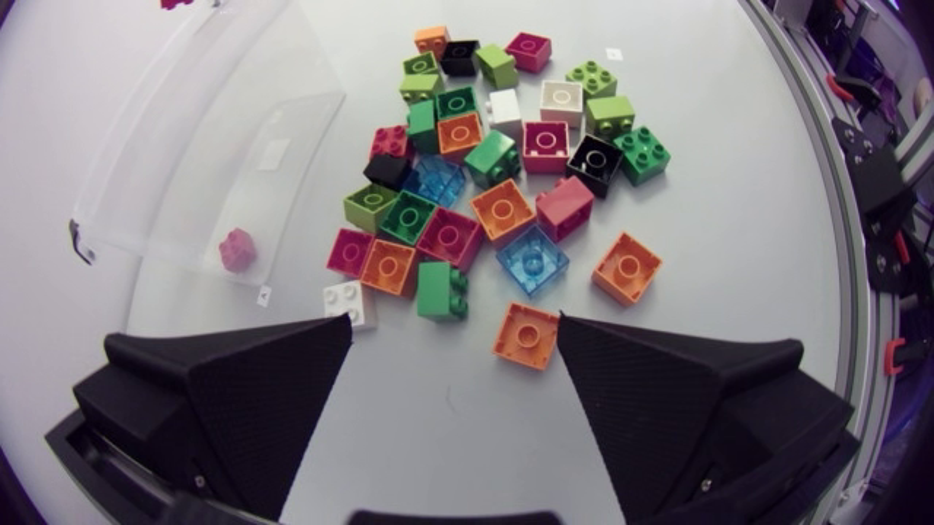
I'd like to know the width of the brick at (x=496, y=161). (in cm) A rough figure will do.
4
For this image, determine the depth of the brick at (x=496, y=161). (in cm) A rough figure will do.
21
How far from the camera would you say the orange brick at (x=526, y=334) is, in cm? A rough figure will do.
18
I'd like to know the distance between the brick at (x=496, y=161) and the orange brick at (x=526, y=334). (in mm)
109
